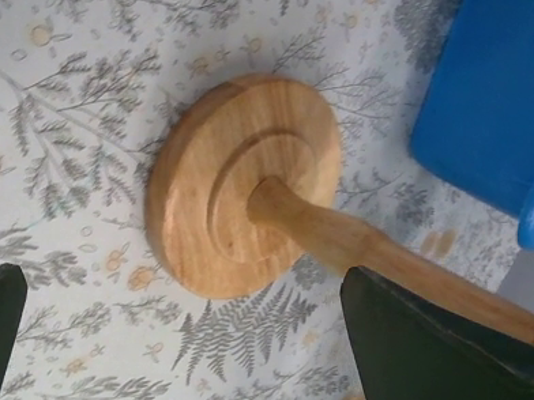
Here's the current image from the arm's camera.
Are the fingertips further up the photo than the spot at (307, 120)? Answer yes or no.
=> No
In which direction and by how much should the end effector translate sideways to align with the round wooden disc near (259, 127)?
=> Right by 44 mm
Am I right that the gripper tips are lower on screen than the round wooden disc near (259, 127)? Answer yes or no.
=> Yes
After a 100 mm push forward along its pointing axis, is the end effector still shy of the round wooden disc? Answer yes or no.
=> Yes
